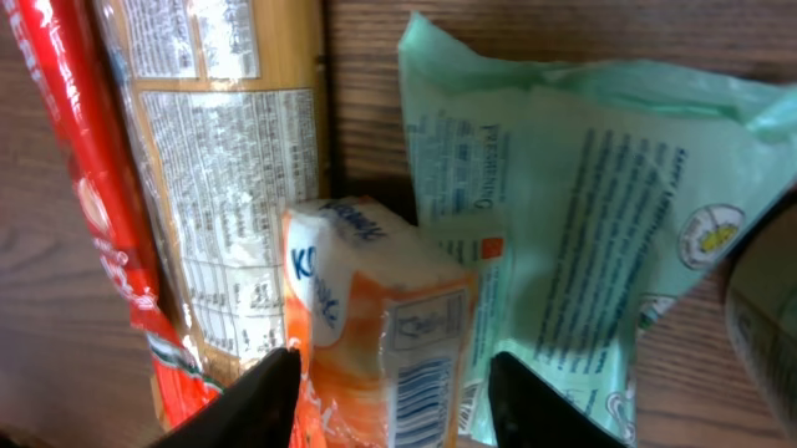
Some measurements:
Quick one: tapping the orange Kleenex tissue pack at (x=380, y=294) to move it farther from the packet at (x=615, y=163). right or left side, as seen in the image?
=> right
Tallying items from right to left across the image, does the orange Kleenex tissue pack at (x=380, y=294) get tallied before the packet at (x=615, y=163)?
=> no
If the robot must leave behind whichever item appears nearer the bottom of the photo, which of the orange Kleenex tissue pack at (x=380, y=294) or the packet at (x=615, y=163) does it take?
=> the packet
